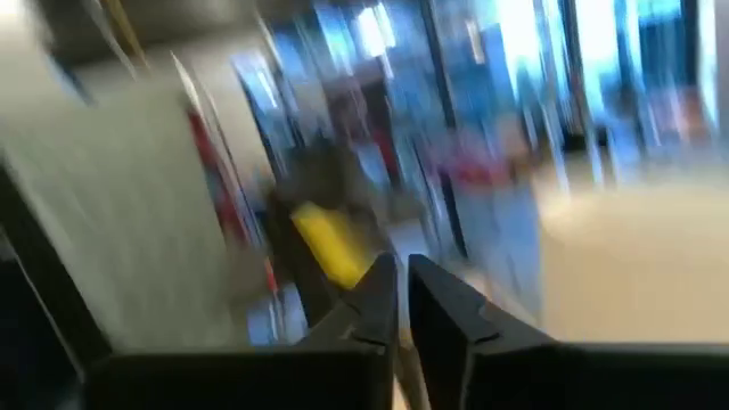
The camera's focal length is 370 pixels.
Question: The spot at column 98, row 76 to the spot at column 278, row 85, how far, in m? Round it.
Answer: My estimate is 1.4 m.

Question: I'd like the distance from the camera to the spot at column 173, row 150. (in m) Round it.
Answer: It's 2.1 m away.

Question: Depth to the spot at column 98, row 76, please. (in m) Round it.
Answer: Depth: 3.0 m.

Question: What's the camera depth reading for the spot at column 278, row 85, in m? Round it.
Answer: About 3.3 m.

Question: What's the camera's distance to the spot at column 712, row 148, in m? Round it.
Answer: It's roughly 3.9 m from the lens.

